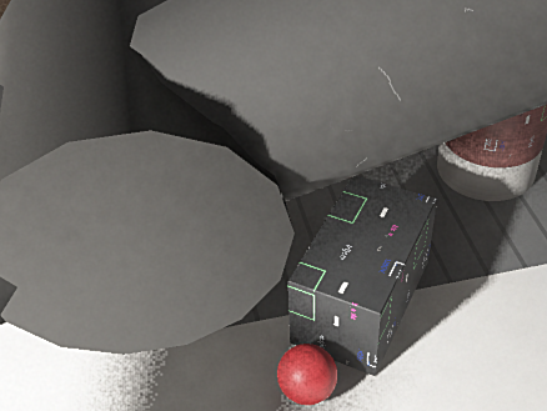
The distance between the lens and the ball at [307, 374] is 560 mm.
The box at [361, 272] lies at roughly 575 mm from the camera.
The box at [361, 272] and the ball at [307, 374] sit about 80 mm from each other.
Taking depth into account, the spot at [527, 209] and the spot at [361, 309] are 240 mm apart.
